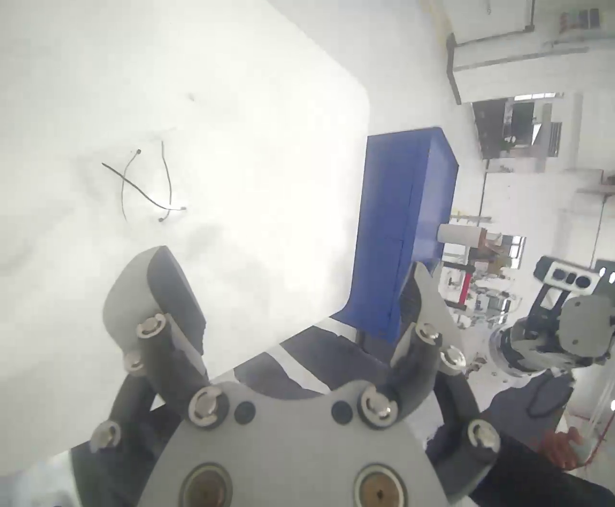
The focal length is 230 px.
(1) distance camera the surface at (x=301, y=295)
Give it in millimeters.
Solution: Close to 525 mm.
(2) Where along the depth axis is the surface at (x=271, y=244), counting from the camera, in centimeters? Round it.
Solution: The depth is 43 cm.
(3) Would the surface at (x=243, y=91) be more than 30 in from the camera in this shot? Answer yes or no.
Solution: no
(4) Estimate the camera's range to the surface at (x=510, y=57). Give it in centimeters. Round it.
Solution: Looks like 295 cm.
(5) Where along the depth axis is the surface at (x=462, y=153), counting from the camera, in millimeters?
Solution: The camera is 5027 mm from the surface at (x=462, y=153).
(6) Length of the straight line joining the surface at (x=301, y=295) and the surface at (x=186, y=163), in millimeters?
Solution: Looks like 348 mm.
